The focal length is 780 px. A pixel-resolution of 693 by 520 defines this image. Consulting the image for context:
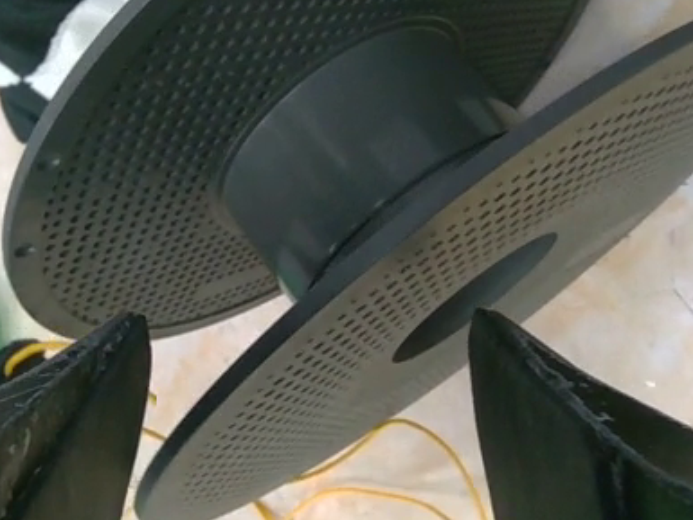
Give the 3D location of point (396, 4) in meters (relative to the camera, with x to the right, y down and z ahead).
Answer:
(0.011, -0.059, 0.177)

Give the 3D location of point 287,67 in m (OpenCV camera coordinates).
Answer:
(-0.013, -0.043, 0.171)

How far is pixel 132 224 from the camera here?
18.5 centimetres

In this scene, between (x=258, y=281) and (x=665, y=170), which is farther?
(x=258, y=281)

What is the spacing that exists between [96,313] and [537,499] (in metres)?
0.139

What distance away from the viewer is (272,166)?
7.09 inches

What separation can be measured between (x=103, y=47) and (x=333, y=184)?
0.057 metres

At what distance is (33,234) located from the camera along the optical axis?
0.168 meters

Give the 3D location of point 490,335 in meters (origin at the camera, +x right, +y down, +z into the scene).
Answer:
(0.024, 0.013, 0.134)

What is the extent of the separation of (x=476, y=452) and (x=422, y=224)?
0.220 meters

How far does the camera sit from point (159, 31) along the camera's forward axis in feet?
0.468

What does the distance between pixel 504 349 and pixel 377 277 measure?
0.085 feet

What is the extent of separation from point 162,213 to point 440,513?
0.212 meters

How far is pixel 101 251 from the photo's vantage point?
187 millimetres

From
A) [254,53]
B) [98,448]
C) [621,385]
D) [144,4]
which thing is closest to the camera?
[98,448]

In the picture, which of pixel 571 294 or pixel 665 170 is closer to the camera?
pixel 665 170

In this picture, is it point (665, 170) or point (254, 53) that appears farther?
point (665, 170)

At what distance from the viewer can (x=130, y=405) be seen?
0.432ft

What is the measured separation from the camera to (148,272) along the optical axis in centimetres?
20.7

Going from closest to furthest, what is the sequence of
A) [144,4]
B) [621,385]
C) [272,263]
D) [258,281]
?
[144,4]
[272,263]
[258,281]
[621,385]

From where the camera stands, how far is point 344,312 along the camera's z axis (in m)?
0.140

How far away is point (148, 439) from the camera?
0.444m

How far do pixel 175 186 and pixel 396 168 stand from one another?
0.175 ft
